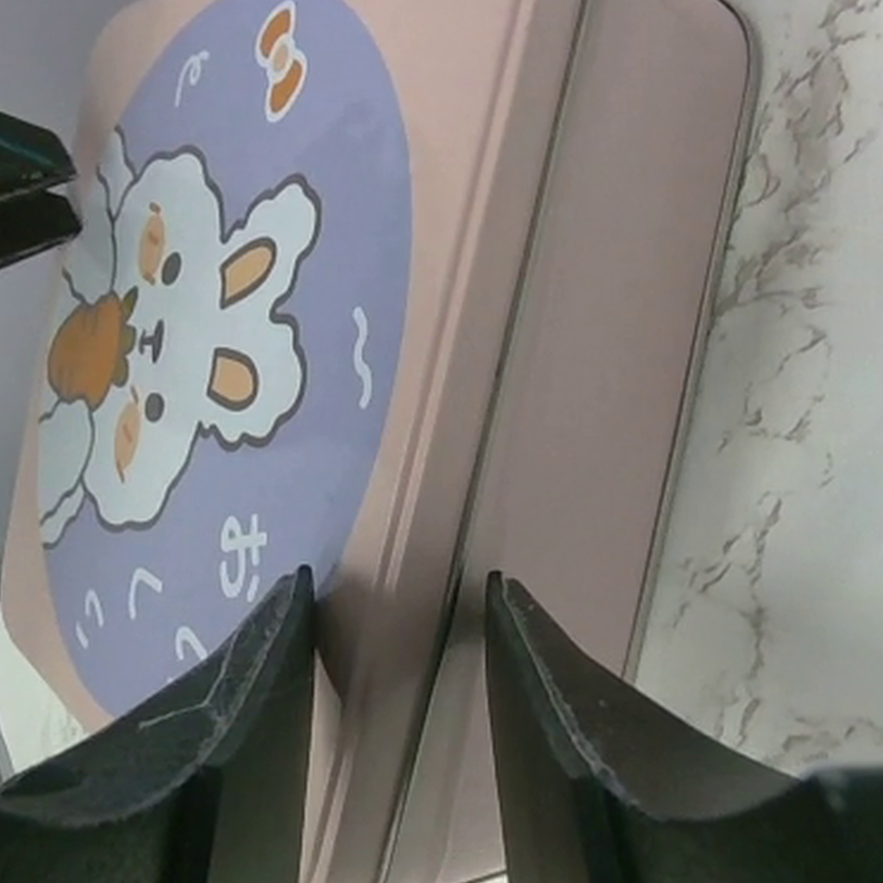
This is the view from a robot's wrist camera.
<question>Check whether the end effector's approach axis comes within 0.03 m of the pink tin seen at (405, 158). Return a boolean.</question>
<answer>False</answer>
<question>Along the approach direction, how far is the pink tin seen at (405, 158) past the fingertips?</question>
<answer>Around 5.5 cm</answer>
